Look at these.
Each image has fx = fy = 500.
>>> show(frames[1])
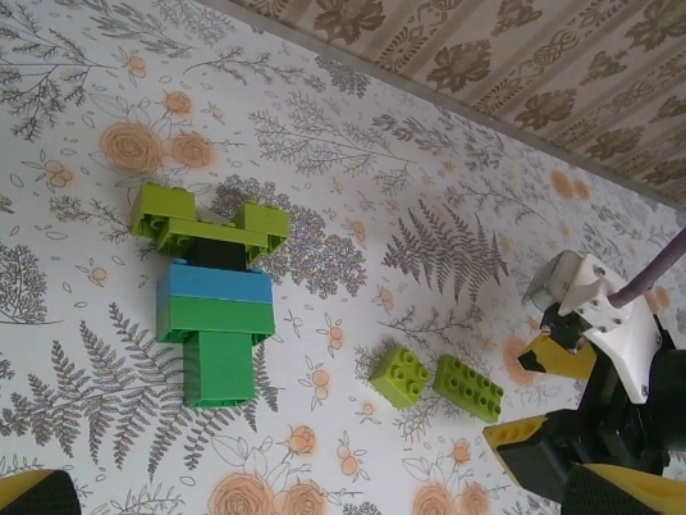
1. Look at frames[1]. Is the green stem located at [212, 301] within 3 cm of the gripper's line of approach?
No
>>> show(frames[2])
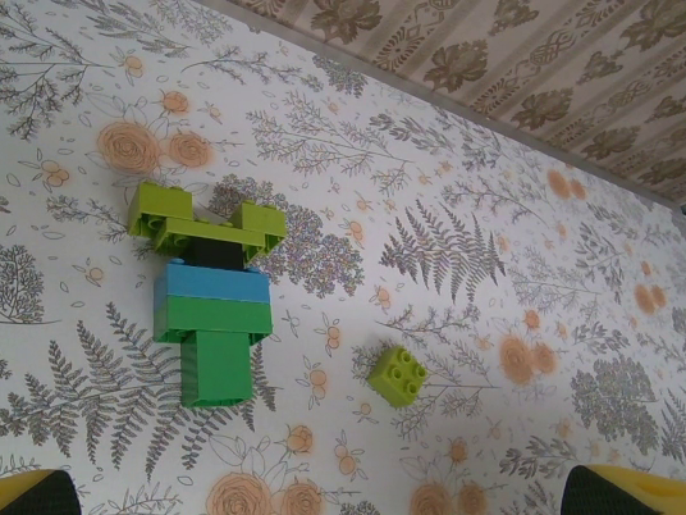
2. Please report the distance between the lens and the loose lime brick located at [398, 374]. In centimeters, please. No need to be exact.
Around 35 cm.
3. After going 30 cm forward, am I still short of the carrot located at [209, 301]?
No
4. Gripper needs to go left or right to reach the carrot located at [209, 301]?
Should be left.
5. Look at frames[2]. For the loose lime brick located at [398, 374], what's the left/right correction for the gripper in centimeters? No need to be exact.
Something like 6 cm right.
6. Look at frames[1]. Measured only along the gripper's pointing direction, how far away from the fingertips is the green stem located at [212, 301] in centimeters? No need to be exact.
I'd say 19 cm.
